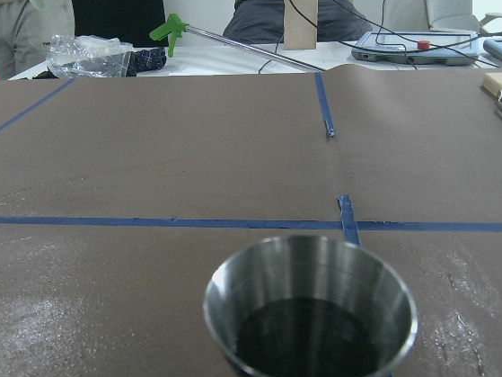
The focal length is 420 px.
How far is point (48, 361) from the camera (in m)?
0.223
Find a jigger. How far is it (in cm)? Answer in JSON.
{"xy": [308, 313], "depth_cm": 12.5}
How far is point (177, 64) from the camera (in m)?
1.149
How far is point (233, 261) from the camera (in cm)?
11.1
